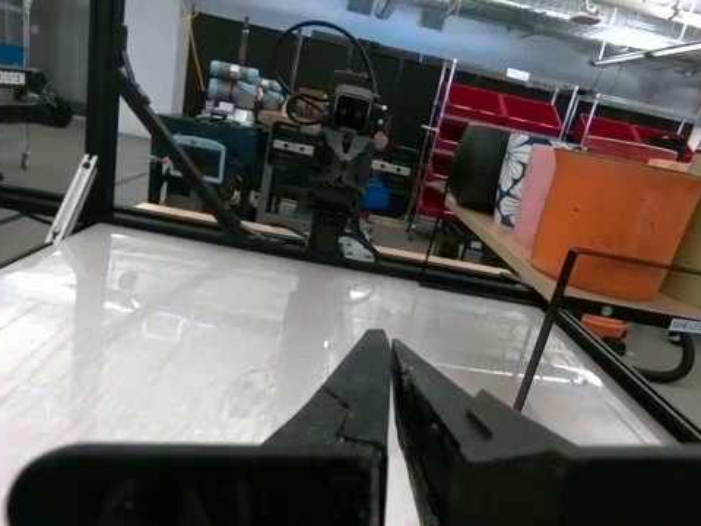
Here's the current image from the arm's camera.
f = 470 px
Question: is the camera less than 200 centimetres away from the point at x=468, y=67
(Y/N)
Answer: N

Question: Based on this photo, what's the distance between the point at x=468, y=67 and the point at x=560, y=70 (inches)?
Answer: ~51.4 inches

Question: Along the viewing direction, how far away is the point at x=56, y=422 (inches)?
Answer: ~12.5 inches

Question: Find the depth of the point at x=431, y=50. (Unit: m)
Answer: ~4.892 metres

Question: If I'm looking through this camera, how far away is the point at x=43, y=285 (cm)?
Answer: ~49.9 centimetres

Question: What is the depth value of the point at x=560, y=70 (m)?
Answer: ~4.840 metres

